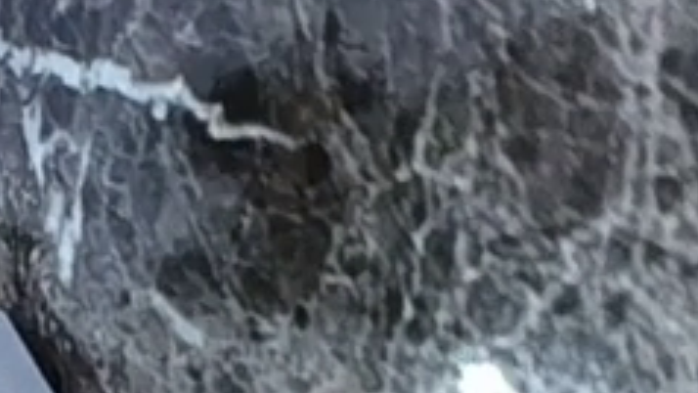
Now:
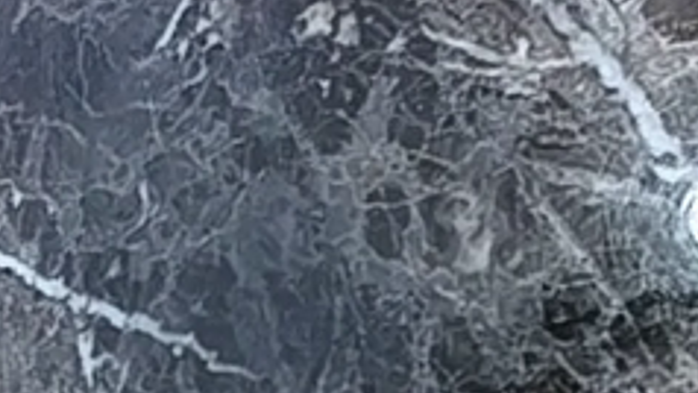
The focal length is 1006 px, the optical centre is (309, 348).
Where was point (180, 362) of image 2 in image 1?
[164, 130]
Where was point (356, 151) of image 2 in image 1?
out of view
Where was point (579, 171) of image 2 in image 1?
out of view
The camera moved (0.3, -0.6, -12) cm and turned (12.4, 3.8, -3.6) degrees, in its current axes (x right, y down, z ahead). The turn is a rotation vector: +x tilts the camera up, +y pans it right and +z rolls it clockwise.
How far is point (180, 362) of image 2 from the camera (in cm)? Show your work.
Match in image 1: (164, 130)
Lens distortion: small
Corrected for the turn = (164, 130) rotated by (-12.4, -3.8, 3.6) degrees = (106, 339)
Disparity in x = 106 - 180 = -74 px
Pixels from centre = 106 - 309 = -203 px
Depth = (focal length * move right - pixels from centre * move ahead) / disparity = (1006 * 0.3 - (-203) * (-12)) / (-74) = (301.8 - 2436) / (-74) = -2134.2 / (-74) = 28.8 cm
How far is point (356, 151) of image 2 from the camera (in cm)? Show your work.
Match in image 1: out of view, so can't triangulate
Estimated depth: about 24.6 cm
